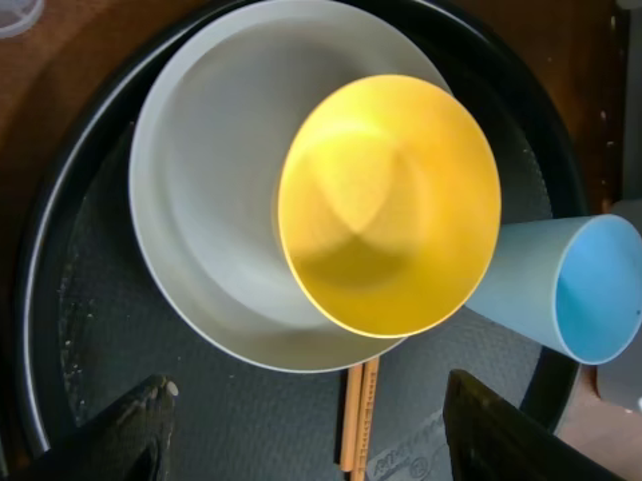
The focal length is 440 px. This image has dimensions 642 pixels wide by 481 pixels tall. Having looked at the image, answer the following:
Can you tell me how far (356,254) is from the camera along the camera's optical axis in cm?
24.4

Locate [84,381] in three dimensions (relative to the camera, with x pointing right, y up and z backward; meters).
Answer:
(-0.111, -0.066, -0.201)

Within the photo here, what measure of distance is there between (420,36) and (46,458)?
27.4cm

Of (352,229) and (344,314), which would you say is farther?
(352,229)

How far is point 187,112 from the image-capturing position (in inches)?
7.97

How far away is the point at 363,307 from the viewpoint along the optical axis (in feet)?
0.750

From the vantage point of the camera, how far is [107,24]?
0.198 meters

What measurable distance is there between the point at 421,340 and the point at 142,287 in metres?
0.175

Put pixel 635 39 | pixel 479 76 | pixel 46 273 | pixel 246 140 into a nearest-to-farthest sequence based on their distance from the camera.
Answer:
pixel 46 273, pixel 246 140, pixel 479 76, pixel 635 39

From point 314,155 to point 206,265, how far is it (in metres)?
0.080

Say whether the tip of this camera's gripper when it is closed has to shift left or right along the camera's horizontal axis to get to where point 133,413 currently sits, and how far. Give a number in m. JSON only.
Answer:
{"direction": "left", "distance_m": 0.029}

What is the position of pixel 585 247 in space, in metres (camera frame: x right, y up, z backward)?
(0.153, -0.004, -0.253)

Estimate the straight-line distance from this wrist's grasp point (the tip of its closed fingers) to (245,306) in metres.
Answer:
0.135

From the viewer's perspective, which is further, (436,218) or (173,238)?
(436,218)

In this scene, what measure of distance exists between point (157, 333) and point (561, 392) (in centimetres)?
29.2

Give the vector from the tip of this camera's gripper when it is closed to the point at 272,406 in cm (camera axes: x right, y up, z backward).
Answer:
(-2.5, -5.9, -14.7)

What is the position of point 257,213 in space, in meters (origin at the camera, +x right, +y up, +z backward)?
(-0.033, 0.014, -0.228)

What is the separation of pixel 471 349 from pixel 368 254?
0.118 m

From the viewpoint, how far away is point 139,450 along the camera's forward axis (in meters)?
0.076

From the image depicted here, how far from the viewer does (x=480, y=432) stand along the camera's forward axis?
0.252 ft

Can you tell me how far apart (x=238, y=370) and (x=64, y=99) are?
0.157 meters

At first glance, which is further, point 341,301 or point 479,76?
point 479,76

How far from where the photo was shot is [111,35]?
199 millimetres

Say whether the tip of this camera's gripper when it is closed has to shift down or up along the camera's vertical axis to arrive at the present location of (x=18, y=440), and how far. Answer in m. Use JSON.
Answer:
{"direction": "down", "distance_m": 0.056}

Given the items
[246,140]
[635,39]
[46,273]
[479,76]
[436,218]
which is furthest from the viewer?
[635,39]

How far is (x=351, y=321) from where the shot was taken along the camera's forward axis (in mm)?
203

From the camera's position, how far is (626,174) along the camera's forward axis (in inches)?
14.00
